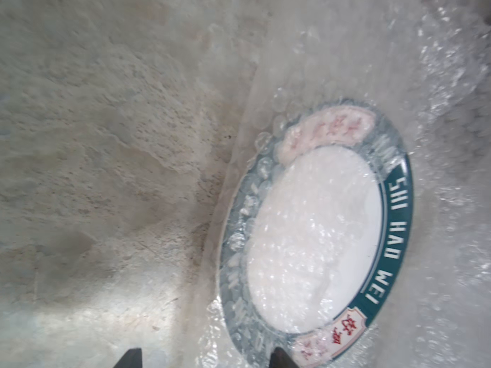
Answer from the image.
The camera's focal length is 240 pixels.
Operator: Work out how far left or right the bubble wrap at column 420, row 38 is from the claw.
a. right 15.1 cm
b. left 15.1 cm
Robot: a.
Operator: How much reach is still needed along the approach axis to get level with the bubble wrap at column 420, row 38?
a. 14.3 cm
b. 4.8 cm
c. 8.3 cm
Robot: a.
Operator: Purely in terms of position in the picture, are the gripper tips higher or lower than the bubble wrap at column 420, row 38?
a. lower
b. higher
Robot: a.
